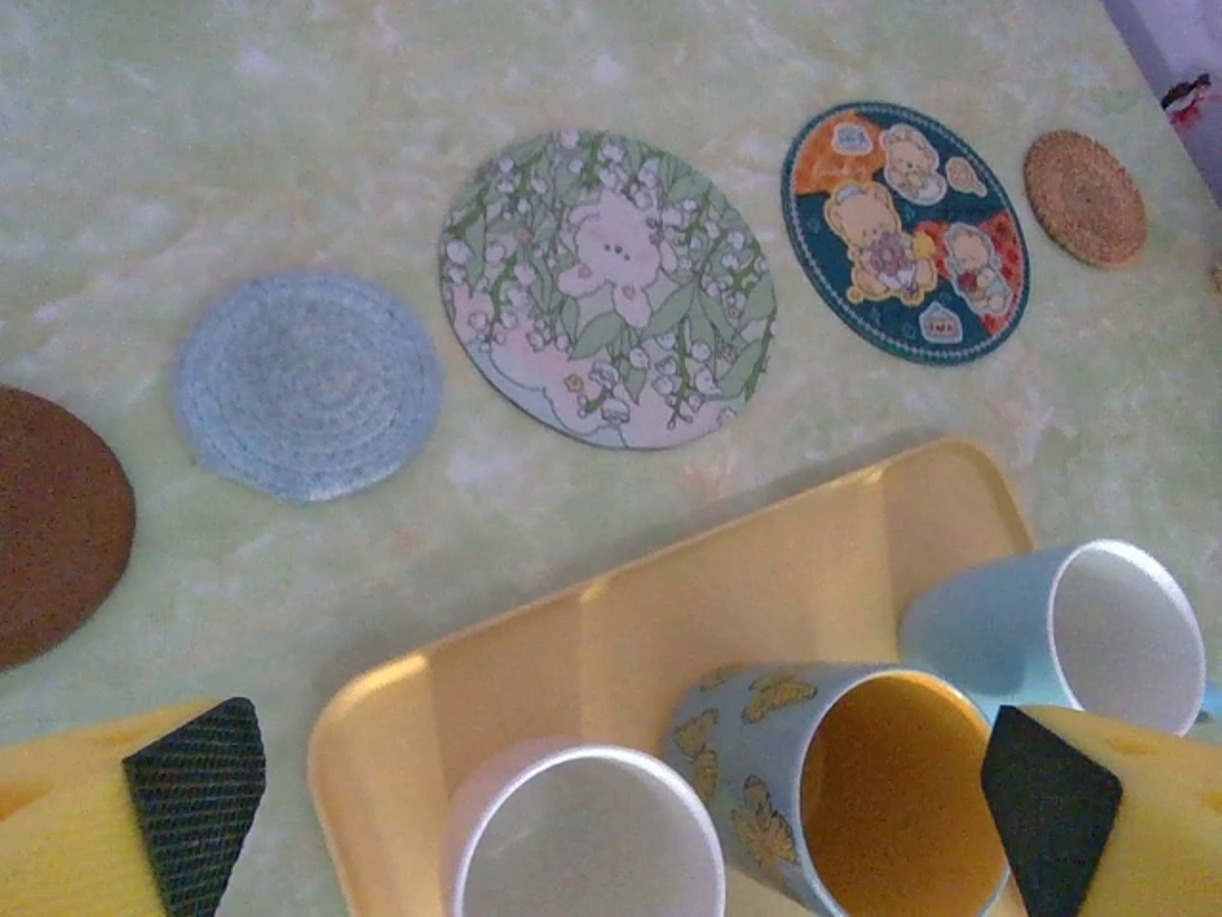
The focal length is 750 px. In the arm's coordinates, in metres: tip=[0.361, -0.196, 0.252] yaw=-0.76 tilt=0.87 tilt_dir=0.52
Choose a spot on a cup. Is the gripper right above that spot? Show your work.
Cup: at (562, 826)
Going straight down, the gripper lands at: (439, 692)
Error right in the picture ~ 0.053 m
Error up in the picture ~ -0.052 m
Picture right, in the arm's axes = (cos(yaw), sin(yaw)) = (cos(-0.76), sin(-0.76)) = (0.725, -0.689)
Picture up, in the arm's axes = (-sin(yaw), cos(yaw)) = (0.689, 0.725)
Move = error right * picture right + error up * picture up = 0.053 * (0.725, -0.689) + (-0.052) * (0.689, 0.725) = (0.003, -0.074) m
New position = tip + move = (0.361, -0.196) + (0.003, -0.074) = (0.364, -0.270) m
Distance to move = sqrt(0.003**2 + (-0.074)**2) = 0.074 m
Lined up (within 0.02 m)? 0.074 >= 0.02, so no
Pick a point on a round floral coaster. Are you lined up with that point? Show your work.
Round floral coaster: at (608, 297)
Going straight down, the gripper lands at: (439, 692)
Error right in the picture ~ 0.068 m
Error up in the picture ~ 0.194 m
Picture right, in the arm's axes = (cos(yaw), sin(yaw)) = (cos(-0.76), sin(-0.76)) = (0.725, -0.689)
Picture up, in the arm's axes = (-sin(yaw), cos(yaw)) = (0.689, 0.725)
Move = error right * picture right + error up * picture up = 0.068 * (0.725, -0.689) + 0.194 * (0.689, 0.725) = (0.183, 0.094) m
New position = tip + move = (0.361, -0.196) + (0.183, 0.094) = (0.544, -0.102) m
Distance to move = sqrt(0.183**2 + 0.094**2) = 0.206 m
Lined up (within 0.02 m)? 0.206 >= 0.02, so no
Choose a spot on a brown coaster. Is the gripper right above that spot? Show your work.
Brown coaster: at (65, 491)
Going straight down, the gripper lands at: (439, 692)
Error right in the picture ~ -0.145 m
Error up in the picture ~ 0.068 m
Picture right, in the arm's axes = (cos(yaw), sin(yaw)) = (cos(-0.76), sin(-0.76)) = (0.725, -0.689)
Picture up, in the arm's axes = (-sin(yaw), cos(yaw)) = (0.689, 0.725)
Move = error right * picture right + error up * picture up = -0.145 * (0.725, -0.689) + 0.068 * (0.689, 0.725) = (-0.058, 0.149) m
New position = tip + move = (0.361, -0.196) + (-0.058, 0.149) = (0.303, -0.047) m
Distance to move = sqrt((-0.058)**2 + 0.149**2) = 0.160 m
Lined up (within 0.02 m)? 0.160 >= 0.02, so no
